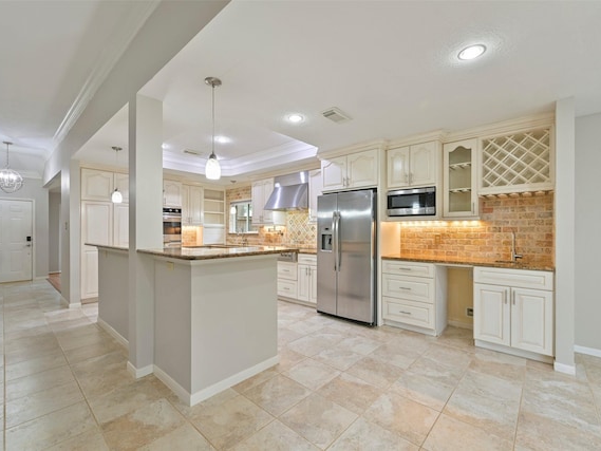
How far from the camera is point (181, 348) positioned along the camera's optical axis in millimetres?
2192

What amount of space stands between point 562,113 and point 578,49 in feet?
2.96

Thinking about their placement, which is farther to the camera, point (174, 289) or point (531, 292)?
point (531, 292)

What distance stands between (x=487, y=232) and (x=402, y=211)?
1.03 m

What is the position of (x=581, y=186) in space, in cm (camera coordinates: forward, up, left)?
(291, 41, -294)

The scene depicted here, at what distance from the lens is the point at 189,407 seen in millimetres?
2051

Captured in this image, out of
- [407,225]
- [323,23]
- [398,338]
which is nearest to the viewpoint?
[323,23]

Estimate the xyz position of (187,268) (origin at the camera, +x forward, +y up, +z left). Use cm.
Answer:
(210, -32, 83)

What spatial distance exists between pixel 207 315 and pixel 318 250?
2.33 meters

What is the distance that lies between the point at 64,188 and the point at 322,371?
523cm

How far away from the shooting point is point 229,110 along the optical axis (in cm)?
291

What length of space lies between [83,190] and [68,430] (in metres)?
4.34

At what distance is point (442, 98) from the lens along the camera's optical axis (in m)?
2.59

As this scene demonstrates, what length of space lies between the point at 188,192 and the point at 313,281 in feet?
11.9

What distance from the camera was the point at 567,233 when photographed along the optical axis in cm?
252

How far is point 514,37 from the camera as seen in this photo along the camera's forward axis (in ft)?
5.73

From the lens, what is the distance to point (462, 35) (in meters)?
1.75

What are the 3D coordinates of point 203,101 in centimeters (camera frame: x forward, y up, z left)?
(270, 117, 92)

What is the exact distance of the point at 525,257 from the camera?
3.17 metres

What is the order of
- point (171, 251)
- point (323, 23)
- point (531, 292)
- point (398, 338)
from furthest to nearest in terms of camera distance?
point (398, 338) > point (531, 292) > point (171, 251) > point (323, 23)

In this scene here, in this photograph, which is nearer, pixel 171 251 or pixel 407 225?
pixel 171 251

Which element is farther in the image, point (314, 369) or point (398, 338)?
point (398, 338)

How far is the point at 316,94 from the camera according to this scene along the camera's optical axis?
99.7 inches
